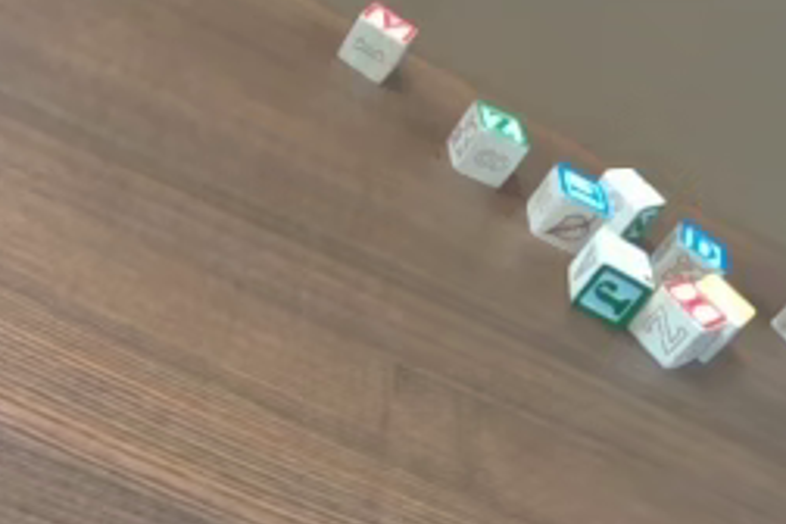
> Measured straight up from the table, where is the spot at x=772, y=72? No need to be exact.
10 cm
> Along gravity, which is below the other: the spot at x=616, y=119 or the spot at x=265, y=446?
the spot at x=265, y=446
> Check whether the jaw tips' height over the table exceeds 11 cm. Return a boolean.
true
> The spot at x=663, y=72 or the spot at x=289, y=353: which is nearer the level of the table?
the spot at x=289, y=353
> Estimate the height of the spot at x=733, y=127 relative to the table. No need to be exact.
6 cm
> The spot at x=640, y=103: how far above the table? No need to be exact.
4 cm
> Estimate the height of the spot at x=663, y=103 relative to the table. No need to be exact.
5 cm
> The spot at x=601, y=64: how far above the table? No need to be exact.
5 cm
